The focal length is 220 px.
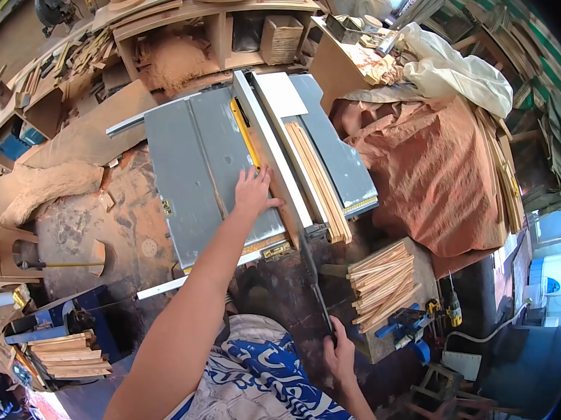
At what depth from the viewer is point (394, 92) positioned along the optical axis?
906mm

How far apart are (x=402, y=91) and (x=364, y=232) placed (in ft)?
3.820

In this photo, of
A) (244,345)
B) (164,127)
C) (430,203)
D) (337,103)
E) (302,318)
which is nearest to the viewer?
(244,345)

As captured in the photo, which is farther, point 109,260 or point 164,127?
point 109,260

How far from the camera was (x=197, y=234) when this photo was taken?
0.574m

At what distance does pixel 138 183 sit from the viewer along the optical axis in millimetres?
1459

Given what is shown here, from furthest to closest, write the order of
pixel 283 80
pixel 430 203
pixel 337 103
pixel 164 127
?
pixel 337 103 > pixel 430 203 > pixel 283 80 > pixel 164 127

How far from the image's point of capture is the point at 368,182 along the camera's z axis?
74.0cm

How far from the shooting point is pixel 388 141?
1.031m

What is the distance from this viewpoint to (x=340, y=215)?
0.644m

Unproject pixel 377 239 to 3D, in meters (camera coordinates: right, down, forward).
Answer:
(0.847, 0.246, 1.819)

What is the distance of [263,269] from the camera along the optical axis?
148.6 centimetres

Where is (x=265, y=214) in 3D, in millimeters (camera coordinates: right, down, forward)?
(-43, 14, 633)

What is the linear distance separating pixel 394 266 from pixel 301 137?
86.6 centimetres

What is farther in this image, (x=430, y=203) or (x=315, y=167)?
(x=430, y=203)

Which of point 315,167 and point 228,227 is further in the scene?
point 315,167

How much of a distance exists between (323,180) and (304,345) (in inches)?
52.25

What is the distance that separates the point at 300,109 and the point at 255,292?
2.457ft

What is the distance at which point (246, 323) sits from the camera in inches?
23.10

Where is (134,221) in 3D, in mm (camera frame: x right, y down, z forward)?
(-1060, 69, 1381)

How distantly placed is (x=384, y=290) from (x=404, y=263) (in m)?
0.205

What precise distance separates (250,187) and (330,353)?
1.464 feet

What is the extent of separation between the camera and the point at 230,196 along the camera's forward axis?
63.2 cm
